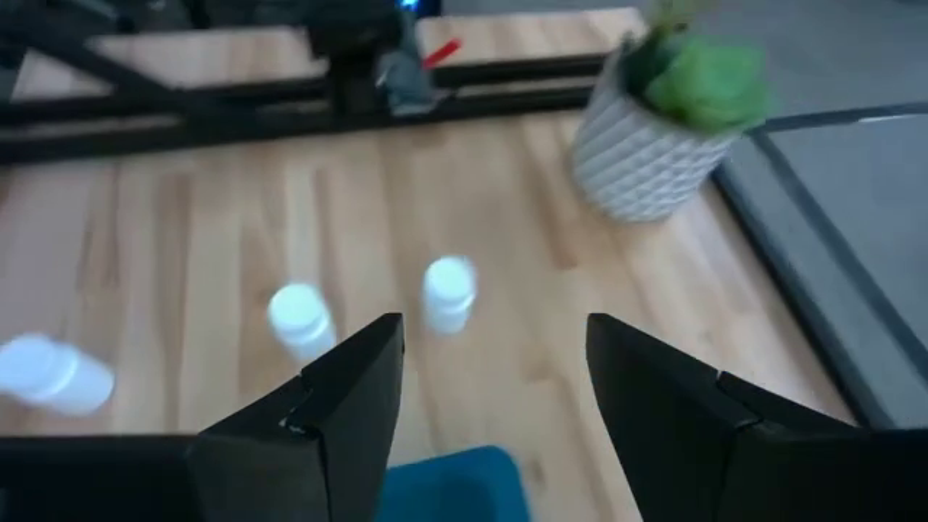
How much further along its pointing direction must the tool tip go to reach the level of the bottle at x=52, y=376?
165 mm

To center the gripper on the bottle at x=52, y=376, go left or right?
Left

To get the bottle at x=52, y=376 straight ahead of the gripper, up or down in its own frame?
Down

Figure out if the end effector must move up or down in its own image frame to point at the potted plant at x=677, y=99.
Up

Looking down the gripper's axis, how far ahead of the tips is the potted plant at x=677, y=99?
297 mm

